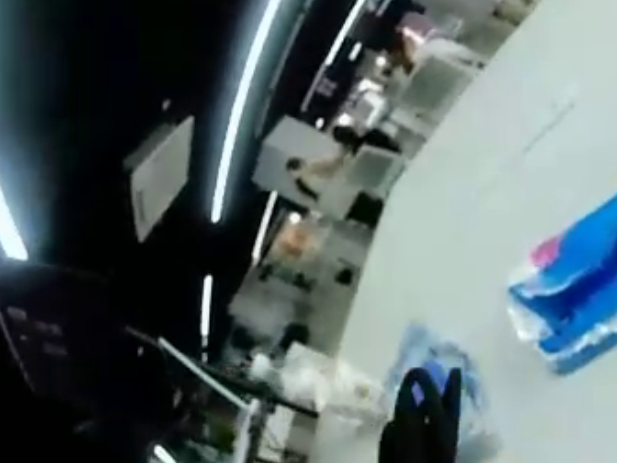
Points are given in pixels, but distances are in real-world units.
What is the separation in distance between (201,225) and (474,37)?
3.865 m

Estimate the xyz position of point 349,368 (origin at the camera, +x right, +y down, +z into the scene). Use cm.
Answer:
(4.7, 16.6, 45.2)

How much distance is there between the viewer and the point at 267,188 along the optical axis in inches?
203.70

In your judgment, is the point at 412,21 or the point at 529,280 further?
the point at 412,21

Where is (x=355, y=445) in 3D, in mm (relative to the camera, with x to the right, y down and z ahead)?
(55, 302, 492)

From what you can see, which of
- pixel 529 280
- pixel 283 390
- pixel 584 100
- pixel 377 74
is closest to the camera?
pixel 529 280

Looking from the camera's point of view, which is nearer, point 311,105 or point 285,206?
point 311,105

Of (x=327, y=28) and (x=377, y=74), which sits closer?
(x=377, y=74)

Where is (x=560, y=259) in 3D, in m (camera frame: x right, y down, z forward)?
(0.174, 0.014, 0.229)

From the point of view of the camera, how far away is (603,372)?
0.158m

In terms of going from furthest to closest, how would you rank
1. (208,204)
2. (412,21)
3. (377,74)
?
(208,204) → (377,74) → (412,21)

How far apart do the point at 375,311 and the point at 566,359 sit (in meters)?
0.550

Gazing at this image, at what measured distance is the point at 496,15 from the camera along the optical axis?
2169 mm

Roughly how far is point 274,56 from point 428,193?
4538mm

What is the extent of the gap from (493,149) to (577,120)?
202mm

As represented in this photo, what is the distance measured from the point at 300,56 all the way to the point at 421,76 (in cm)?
317.5

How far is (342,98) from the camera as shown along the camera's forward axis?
11.920 feet

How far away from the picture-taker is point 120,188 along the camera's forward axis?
305.2cm

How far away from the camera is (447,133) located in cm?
89.4

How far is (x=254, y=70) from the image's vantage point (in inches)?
166.40

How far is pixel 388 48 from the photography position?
2.335 meters

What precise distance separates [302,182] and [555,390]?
3.423m

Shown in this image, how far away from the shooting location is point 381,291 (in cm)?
75.3
